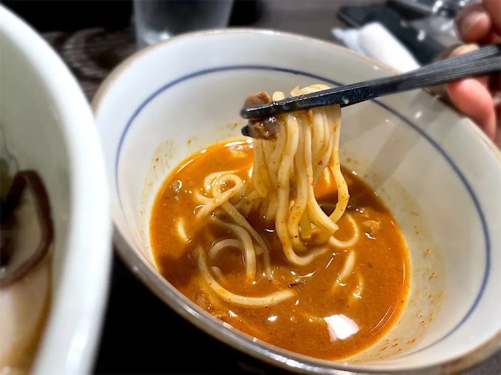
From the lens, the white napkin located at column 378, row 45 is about 0.35 m away.
